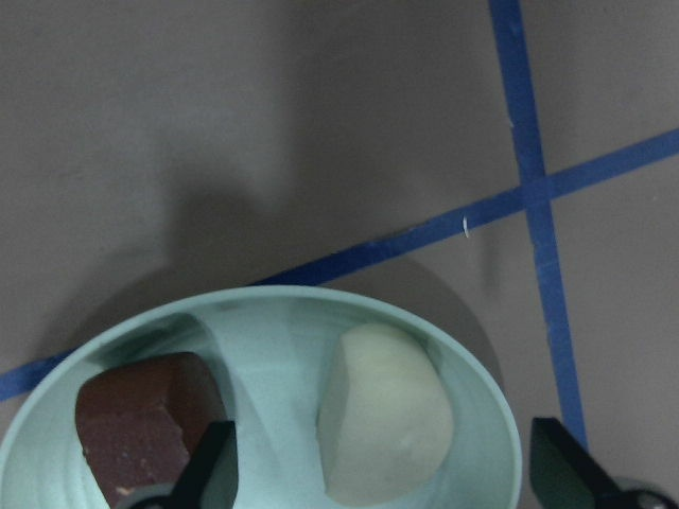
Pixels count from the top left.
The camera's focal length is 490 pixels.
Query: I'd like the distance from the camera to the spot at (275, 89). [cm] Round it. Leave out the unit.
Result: 16
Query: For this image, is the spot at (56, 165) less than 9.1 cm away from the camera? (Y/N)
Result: N
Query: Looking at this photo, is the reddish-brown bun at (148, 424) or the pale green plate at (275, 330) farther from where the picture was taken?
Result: pale green plate
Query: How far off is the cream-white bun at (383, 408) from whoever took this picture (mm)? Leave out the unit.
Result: 157
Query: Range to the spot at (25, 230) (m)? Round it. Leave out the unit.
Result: 0.16
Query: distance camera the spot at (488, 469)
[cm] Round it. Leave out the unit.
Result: 21
